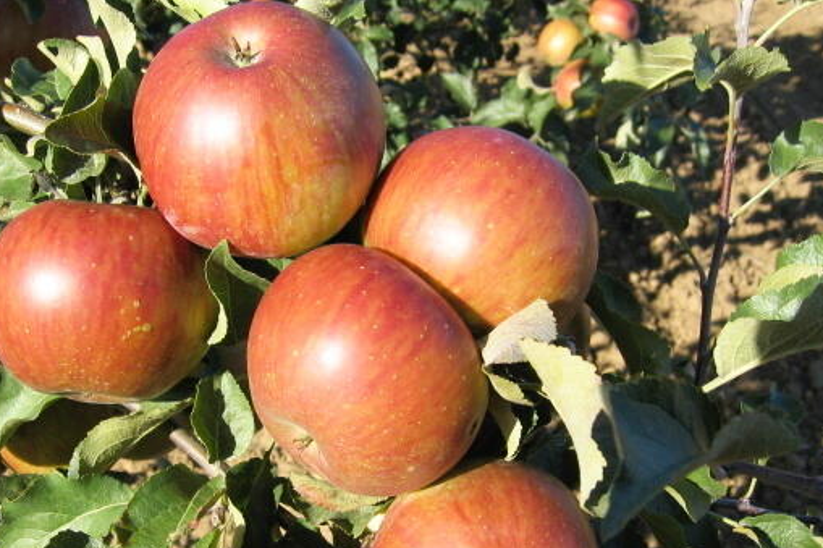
**Can you tell how far the surface at (768, 440) is from the camera?
[A] 70.5 centimetres [B] 40.5 centimetres**
B

**The surface at (298, 62) is how far from the camera?
[A] 42.8 centimetres [B] 75.6 centimetres**
A

**What's the depth to the ripe red apple @ (257, 128)?
[A] 20.0 centimetres [B] 42.0 centimetres**
B

**Is the camera more than 30 centimetres away from the surface at (309, 214)?
[A] Yes [B] No**
A

**How far does the surface at (468, 309) lie from the point of view of this shot?
[A] 43.9 centimetres [B] 93.4 centimetres**
A

**What distance separates the surface at (309, 214) from the ripe red apple @ (257, 128)?
[A] 3.1 centimetres [B] 1.6 centimetres [C] 6.3 centimetres [D] 12.6 centimetres**
A

**Kindly provide the distance between the surface at (768, 440) and the surface at (298, 62).
[A] 11.1 centimetres [B] 17.6 centimetres [C] 7.0 centimetres**
B

